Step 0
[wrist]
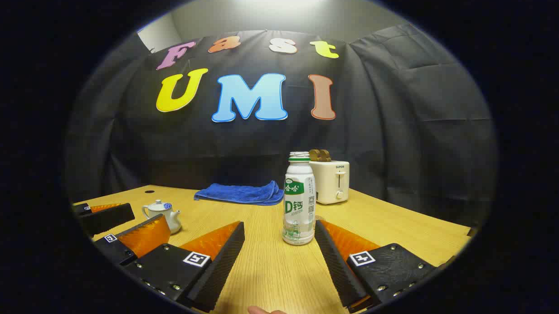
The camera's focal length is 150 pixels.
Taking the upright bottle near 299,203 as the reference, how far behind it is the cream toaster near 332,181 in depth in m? 0.224
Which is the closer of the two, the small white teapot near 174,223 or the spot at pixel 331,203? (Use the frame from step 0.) small white teapot near 174,223
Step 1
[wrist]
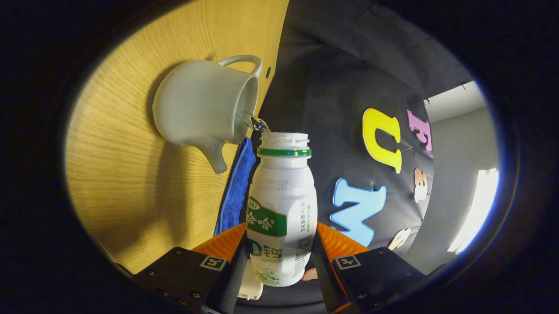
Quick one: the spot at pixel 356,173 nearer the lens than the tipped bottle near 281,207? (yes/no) no
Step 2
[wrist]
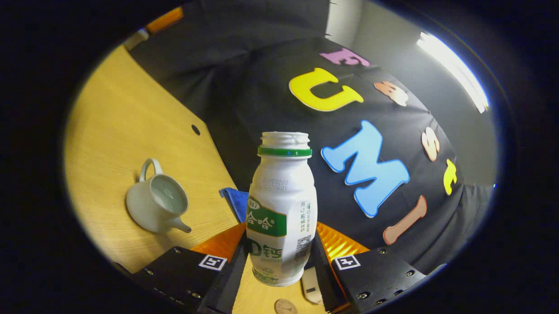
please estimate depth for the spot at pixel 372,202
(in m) 0.436
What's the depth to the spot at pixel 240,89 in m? 0.624
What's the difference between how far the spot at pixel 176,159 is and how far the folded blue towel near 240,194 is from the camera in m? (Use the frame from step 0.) 0.087
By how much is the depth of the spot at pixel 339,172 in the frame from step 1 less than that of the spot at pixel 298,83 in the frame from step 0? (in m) 0.173
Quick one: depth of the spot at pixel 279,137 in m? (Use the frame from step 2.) 0.091
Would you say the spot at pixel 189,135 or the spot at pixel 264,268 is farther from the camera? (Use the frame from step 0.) spot at pixel 189,135
